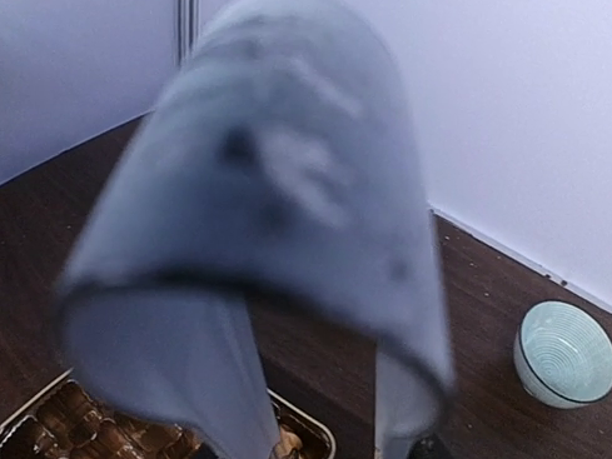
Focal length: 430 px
Of the spot at column 483, row 273 and the spot at column 122, row 9, which has the smaller depth? The spot at column 483, row 273.
The spot at column 23, row 213 — depth? About 17 inches.
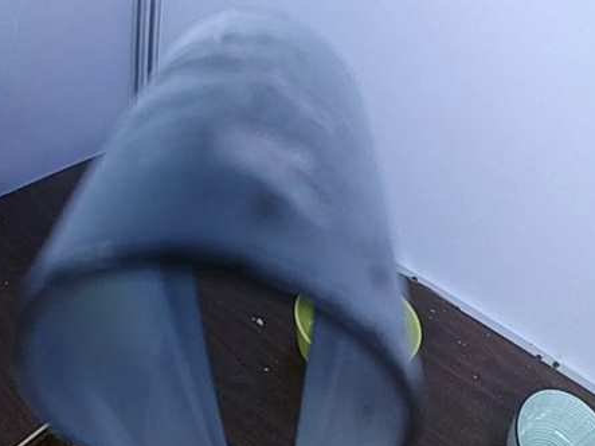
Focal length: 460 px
Of the spot at column 38, row 419 and the spot at column 521, row 441, which has the smaller depth? The spot at column 38, row 419.
The spot at column 423, row 336 — depth? About 18 inches.
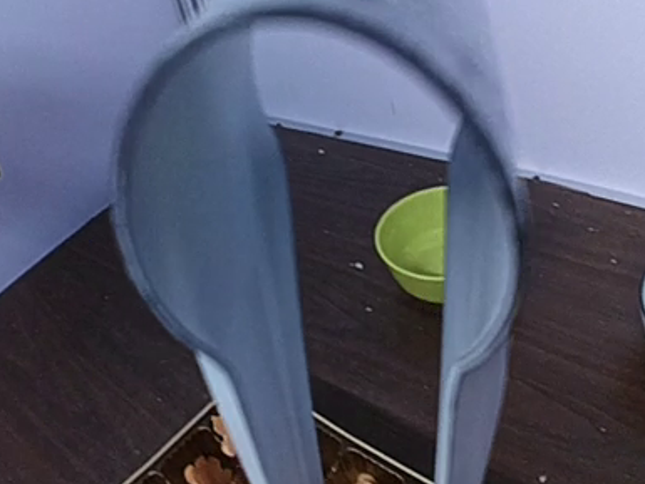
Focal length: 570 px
Of the spot at column 546, row 195 and the spot at column 640, row 268, which has the smaller depth? The spot at column 640, row 268.
The spot at column 170, row 30 — depth? About 30 inches.
